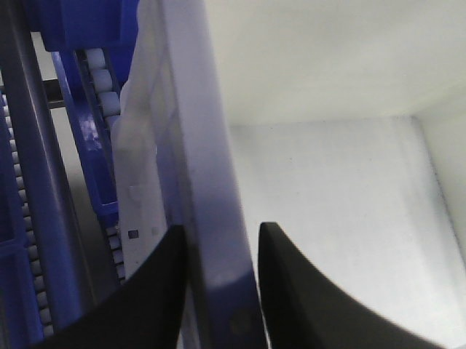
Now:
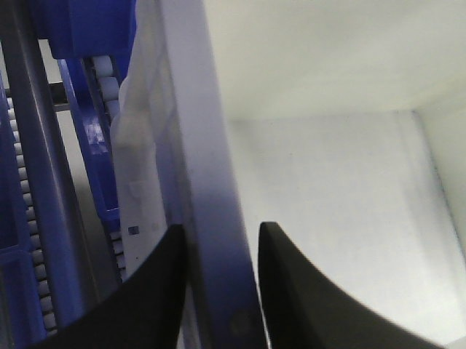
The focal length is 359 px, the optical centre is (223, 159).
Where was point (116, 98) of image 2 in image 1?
[108, 91]
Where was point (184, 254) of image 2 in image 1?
on the gripper
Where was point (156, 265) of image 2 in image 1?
on the gripper
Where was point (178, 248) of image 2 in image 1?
on the gripper
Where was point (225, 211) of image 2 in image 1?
moved
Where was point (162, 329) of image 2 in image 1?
on the gripper
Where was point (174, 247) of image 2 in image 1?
on the gripper
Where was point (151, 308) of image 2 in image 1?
on the gripper
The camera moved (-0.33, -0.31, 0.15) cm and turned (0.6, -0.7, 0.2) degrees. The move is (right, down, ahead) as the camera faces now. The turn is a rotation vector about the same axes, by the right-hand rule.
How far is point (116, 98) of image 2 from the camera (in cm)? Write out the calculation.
In image 1: (108, 91)
Lens distortion: small
Without the rotation = (108, 91) rotated by (-0.6, 0.7, -0.2) degrees = (113, 96)
Parallax in x = 113 − 116 = -3 px, too small to triangulate
Estimated depth ≈ 47.8 cm
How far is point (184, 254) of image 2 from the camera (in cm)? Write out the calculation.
In image 1: it moves with the camera, so can't triangulate
Estimated depth ≈ 10.2 cm
